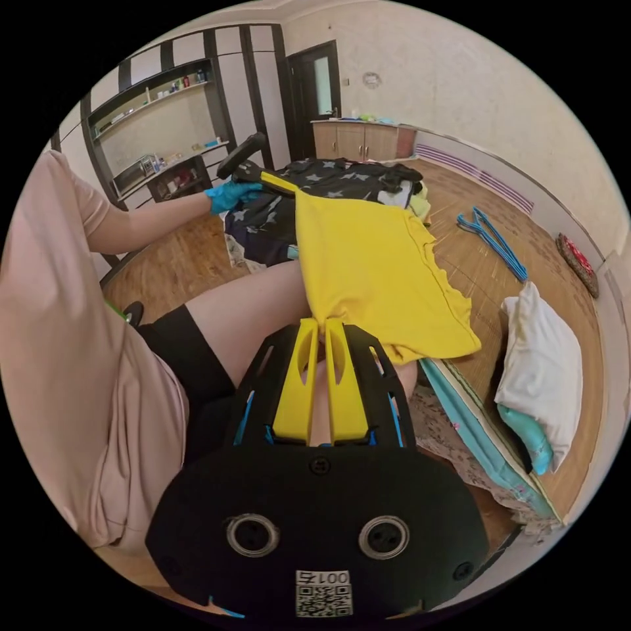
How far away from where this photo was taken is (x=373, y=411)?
65mm

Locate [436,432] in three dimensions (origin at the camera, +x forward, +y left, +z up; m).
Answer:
(0.338, -0.286, -0.268)

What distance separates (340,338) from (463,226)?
784mm

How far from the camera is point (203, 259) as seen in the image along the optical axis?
1374mm

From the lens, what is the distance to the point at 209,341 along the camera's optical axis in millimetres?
249

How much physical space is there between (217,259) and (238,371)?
1420 millimetres

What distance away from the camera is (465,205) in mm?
660

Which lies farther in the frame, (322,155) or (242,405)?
(322,155)

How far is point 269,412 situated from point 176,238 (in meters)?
2.559

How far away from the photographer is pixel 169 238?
1.728 meters

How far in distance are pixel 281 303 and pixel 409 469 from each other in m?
0.286

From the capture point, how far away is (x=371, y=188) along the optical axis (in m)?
0.506

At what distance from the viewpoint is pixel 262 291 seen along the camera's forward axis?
295mm

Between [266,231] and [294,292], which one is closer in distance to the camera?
[294,292]

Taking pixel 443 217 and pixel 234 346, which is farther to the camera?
pixel 443 217

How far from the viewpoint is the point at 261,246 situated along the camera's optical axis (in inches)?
19.36

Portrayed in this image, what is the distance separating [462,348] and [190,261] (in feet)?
6.196

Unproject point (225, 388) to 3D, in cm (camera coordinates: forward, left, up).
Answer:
(25.9, 14.5, -10.7)

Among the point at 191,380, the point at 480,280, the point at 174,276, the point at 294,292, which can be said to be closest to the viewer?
the point at 191,380

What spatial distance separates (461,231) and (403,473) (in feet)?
2.614

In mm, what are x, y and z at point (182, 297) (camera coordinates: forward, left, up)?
(1166, 1021, 178)

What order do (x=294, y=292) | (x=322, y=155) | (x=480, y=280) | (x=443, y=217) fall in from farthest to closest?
1. (x=322, y=155)
2. (x=443, y=217)
3. (x=480, y=280)
4. (x=294, y=292)

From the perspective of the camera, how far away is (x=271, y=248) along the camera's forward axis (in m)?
0.456
